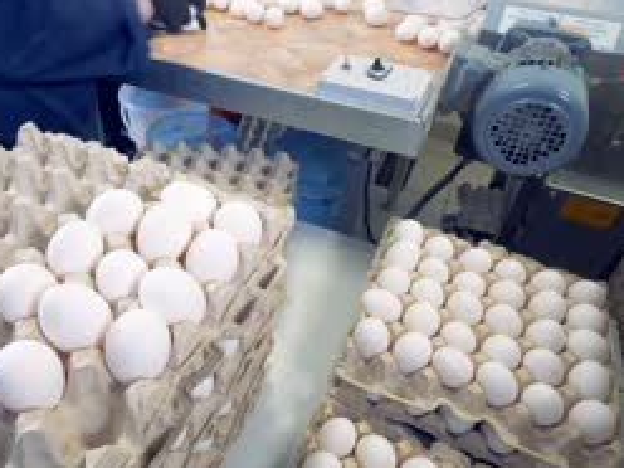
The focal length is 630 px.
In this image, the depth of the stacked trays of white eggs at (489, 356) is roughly 0.636 meters.
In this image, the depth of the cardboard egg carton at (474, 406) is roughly 0.599 meters.
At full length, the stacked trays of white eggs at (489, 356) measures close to 0.288 meters.
